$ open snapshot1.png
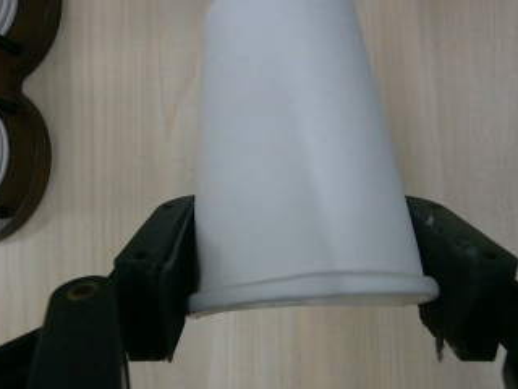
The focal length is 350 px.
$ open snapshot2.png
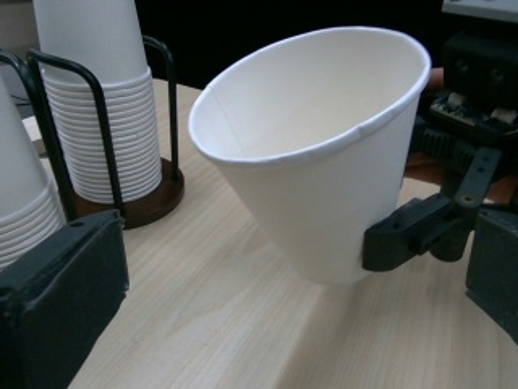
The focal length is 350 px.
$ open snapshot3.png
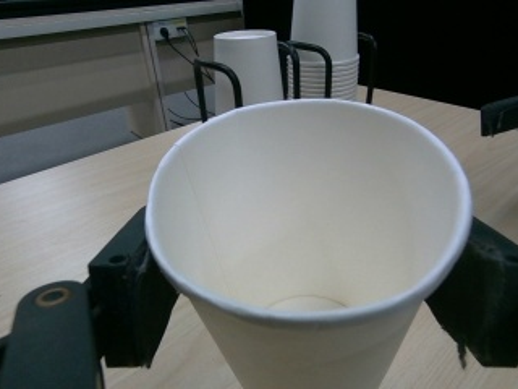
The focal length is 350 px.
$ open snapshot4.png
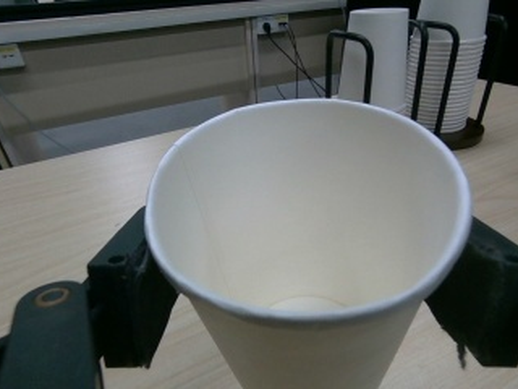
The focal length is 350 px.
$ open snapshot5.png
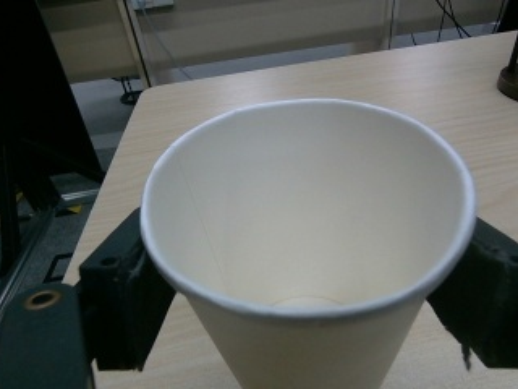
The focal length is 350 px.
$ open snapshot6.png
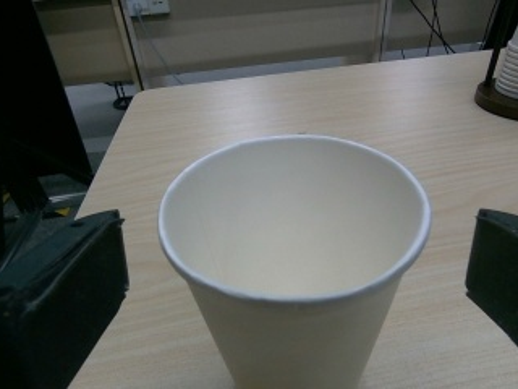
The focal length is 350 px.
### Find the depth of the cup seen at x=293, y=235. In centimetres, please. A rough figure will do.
14 centimetres

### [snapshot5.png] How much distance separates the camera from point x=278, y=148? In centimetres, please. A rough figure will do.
10 centimetres

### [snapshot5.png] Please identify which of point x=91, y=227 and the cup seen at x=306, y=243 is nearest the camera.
the cup seen at x=306, y=243

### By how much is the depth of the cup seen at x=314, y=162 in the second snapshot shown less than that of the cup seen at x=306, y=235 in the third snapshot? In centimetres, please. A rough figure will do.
2 centimetres

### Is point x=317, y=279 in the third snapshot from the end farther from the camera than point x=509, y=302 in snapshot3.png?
yes

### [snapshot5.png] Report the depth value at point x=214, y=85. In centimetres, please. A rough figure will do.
45 centimetres

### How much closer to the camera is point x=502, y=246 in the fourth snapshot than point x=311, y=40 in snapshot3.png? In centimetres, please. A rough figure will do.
27 centimetres

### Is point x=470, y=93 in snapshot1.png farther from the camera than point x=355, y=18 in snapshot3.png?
no

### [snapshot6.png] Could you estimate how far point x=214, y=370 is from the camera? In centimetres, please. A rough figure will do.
15 centimetres

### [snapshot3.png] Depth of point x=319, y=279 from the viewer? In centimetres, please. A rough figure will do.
13 centimetres

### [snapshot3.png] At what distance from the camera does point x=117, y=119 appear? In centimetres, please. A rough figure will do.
239 centimetres

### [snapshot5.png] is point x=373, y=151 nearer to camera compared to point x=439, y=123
yes

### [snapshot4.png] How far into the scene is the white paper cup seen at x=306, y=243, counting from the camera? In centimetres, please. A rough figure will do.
12 centimetres

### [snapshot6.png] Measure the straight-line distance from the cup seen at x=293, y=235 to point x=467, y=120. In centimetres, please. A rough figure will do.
28 centimetres

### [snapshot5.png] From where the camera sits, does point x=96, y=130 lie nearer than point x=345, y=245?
no

